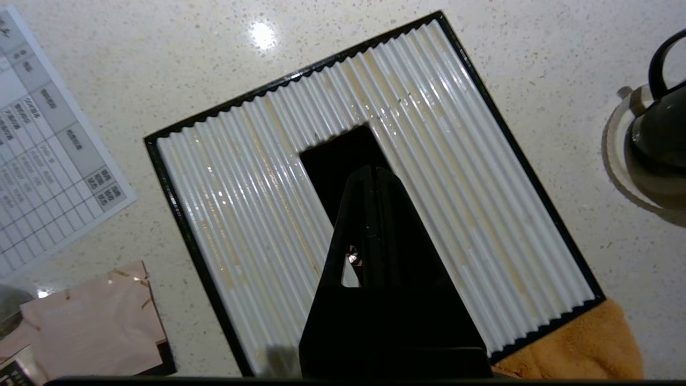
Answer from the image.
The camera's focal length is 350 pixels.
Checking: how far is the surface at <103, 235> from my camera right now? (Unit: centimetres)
27.4 cm
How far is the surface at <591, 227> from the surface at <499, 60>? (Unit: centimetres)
16.1 cm
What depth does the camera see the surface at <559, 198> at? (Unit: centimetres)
29.0 cm
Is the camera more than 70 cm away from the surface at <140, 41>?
no
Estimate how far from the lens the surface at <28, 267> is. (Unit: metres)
0.268 m
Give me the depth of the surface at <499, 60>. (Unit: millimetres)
305 mm
